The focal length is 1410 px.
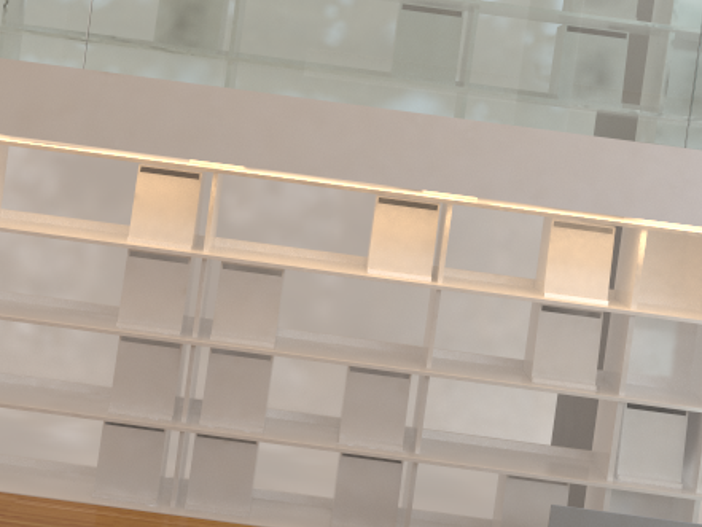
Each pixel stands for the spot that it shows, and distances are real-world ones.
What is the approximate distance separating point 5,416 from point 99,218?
166 centimetres

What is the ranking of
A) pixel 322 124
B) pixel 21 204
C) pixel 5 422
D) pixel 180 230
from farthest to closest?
pixel 21 204 > pixel 5 422 > pixel 180 230 > pixel 322 124

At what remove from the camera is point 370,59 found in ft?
13.7

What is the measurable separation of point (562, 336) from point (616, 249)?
49.4 inches

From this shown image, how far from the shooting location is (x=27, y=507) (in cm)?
467

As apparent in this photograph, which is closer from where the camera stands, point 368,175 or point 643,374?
point 368,175

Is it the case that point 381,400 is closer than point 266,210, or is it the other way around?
point 381,400

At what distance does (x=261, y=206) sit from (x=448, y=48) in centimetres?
537

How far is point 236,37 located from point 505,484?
88.3 inches

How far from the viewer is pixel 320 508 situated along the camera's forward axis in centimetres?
574

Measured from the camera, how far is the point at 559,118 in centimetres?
421

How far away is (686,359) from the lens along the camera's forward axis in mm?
5708

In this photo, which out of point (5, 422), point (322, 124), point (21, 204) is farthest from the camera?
point (21, 204)

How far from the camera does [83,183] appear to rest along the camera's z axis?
9456 mm

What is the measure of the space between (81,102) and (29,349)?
5746 millimetres

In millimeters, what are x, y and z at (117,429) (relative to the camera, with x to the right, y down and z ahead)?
(-903, 635, 5495)

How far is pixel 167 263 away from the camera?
17.8ft

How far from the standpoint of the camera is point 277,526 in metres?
5.42

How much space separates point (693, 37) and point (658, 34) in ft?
0.34

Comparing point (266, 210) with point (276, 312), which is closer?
point (276, 312)

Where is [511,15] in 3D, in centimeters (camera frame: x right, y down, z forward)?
(48, -74, 418)

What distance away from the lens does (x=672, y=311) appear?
18.1 feet

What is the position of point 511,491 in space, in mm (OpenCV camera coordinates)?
(618, 872, 5531)
